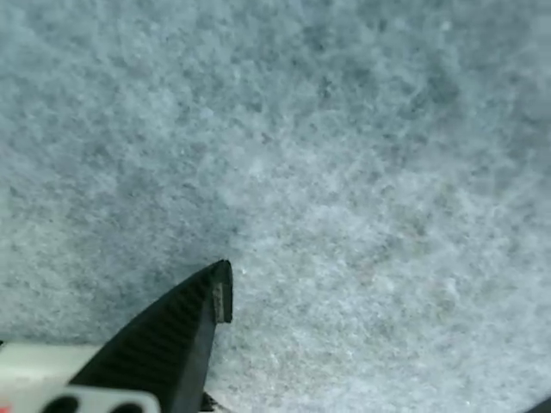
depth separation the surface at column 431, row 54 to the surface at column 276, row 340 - 0.049 m
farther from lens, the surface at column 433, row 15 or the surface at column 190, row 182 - The surface at column 190, row 182
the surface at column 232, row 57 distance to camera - 0.100 m
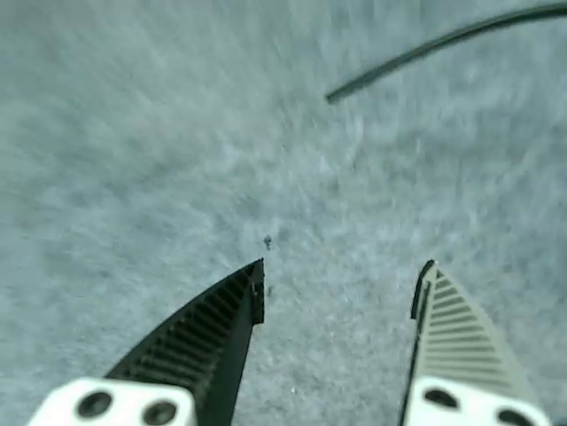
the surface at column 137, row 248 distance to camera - 0.187 m
